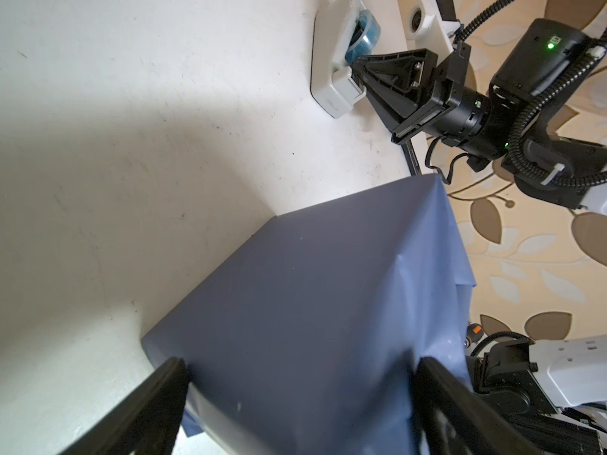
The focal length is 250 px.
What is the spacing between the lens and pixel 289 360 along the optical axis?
0.078 m

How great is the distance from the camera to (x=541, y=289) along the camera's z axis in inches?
23.62

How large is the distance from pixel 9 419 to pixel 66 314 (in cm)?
4.0

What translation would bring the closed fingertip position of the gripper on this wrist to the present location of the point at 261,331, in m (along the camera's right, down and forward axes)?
(-0.014, -0.014, 0.001)

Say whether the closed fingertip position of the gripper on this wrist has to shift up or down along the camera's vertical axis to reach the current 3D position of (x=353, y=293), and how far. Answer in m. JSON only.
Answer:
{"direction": "up", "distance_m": 0.029}

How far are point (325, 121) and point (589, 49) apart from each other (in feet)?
0.811

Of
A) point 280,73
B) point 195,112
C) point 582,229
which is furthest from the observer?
point 582,229

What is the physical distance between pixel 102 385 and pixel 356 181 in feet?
0.964

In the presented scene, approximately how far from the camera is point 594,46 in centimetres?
23.2

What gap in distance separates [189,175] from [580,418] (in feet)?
1.688

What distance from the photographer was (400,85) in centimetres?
27.4

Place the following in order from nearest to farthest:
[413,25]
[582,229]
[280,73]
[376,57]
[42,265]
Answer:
[42,265] < [280,73] < [376,57] < [413,25] < [582,229]

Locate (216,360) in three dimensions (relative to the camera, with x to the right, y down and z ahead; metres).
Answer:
(-0.032, 0.046, 0.093)

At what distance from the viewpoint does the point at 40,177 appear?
0.117 m

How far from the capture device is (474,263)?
66.8 cm

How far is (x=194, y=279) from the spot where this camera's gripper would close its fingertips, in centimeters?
10.0

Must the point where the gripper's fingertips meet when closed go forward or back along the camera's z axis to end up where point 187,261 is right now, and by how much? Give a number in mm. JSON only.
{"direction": "forward", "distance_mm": 68}

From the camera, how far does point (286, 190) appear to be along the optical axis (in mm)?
233

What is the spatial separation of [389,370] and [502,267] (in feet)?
2.389

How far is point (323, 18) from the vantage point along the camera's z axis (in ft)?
0.954

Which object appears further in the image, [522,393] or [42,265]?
[522,393]

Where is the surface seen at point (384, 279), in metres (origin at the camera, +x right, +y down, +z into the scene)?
(0.029, 0.017, 0.089)

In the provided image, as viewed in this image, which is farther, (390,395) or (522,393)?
(522,393)

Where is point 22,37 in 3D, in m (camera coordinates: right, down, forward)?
(-0.131, -0.083, 0.117)

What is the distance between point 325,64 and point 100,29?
198mm

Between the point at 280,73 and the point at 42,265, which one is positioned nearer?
the point at 42,265

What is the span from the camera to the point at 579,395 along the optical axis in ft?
0.993
